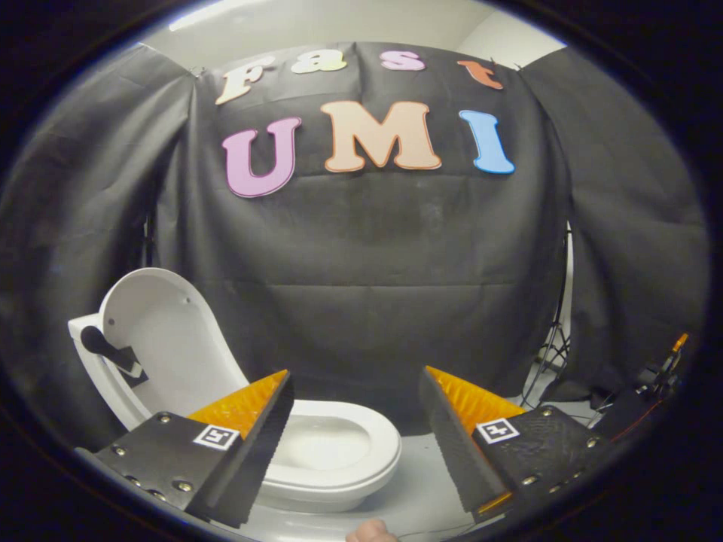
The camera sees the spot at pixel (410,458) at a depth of 59.4cm.
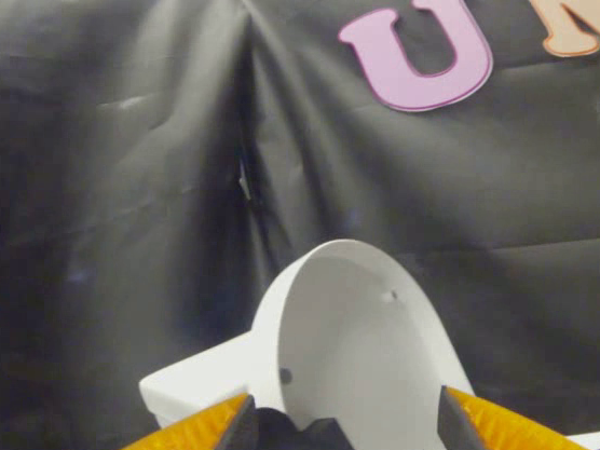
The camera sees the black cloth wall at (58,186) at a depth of 53.0cm.
